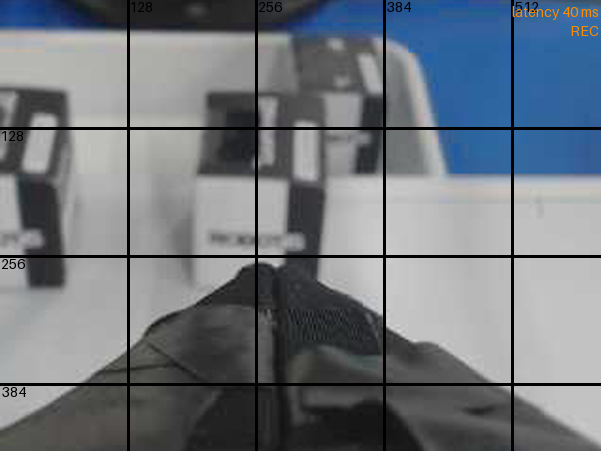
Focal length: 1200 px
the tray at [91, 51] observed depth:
66.3 cm
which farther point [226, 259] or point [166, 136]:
point [166, 136]
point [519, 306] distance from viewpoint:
46.3 cm
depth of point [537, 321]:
45.6 cm
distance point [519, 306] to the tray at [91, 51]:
30.9 cm
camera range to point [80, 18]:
74.9 cm
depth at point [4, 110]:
44.5 cm
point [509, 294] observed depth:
46.7 cm
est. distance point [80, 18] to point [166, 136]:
13.8 cm
